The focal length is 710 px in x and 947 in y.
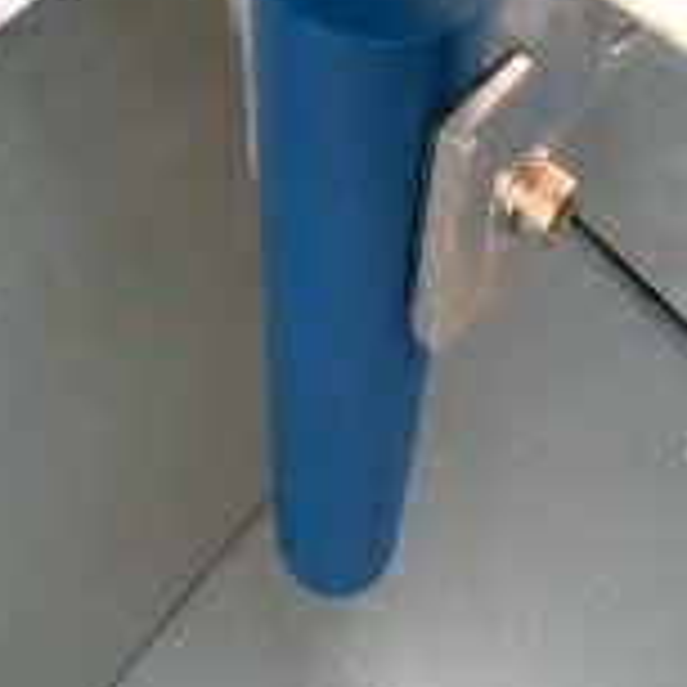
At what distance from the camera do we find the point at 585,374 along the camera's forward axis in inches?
16.49

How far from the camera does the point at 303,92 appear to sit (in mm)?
118

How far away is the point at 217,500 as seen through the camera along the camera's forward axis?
0.355m

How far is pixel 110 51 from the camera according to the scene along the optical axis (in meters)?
0.296

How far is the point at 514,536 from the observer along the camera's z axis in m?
0.379

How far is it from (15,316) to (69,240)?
0.107ft

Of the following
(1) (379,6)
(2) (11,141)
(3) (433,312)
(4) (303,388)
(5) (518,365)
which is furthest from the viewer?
(5) (518,365)

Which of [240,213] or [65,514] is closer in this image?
[65,514]

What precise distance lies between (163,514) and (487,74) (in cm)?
26.4

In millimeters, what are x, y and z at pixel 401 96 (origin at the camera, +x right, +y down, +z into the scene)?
(9, -30, 115)

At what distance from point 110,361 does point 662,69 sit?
1.102ft

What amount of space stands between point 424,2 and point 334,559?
131mm

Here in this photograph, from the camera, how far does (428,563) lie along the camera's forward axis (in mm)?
371

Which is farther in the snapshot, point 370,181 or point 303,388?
point 303,388

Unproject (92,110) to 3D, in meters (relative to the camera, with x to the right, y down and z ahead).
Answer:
(-0.107, -0.074, 0.295)

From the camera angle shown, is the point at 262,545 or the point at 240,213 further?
the point at 262,545

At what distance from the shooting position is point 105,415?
0.315m

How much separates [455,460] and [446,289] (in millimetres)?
269

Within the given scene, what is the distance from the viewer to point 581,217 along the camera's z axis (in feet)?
1.488

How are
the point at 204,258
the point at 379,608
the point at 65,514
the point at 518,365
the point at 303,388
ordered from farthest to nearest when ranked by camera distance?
1. the point at 518,365
2. the point at 379,608
3. the point at 204,258
4. the point at 65,514
5. the point at 303,388

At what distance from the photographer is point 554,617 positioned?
364 mm

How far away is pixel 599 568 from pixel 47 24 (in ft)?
1.083

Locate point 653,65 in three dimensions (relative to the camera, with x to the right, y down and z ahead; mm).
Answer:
(183, -123, 422)
